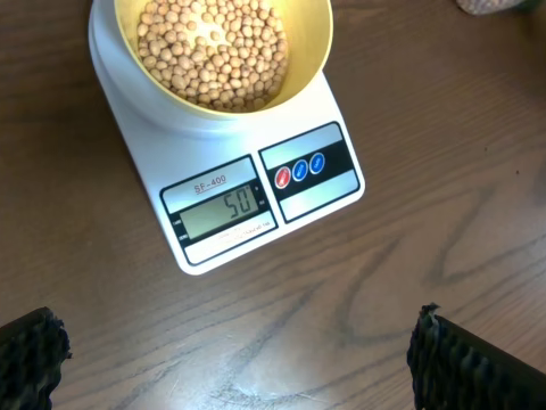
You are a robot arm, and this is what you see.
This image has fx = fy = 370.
(1) Quick one: lateral offset from the jaws to the display at 220,210?
Solution: It's 0.014m left.
(2) Camera view: the scale at 261,195 left or right of the gripper?
Solution: Hmm, right.
(3) Vertical offset of the pale yellow-green bowl at 309,51 w.r.t. gripper axis, end-effector frame.
Solution: 0.057m up relative to the gripper axis.
(4) The scale at 261,195: how far in front of the fingers, along the direction the hand points?
Solution: 0.163m more.
(5) Figure out whether the pale yellow-green bowl at 309,51 lies left or right of the hand.
Solution: Easy: right.
